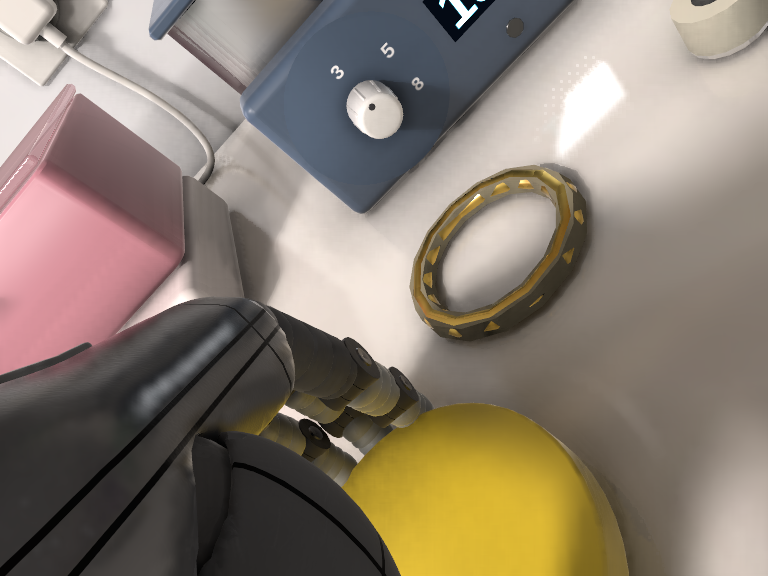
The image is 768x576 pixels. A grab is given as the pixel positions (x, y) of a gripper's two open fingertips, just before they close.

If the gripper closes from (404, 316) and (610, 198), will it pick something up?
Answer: Yes

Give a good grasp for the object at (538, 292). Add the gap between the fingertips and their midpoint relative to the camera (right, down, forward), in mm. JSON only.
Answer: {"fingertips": [[405, 342], [594, 153]], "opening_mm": 90, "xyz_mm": [38, -12, 212]}

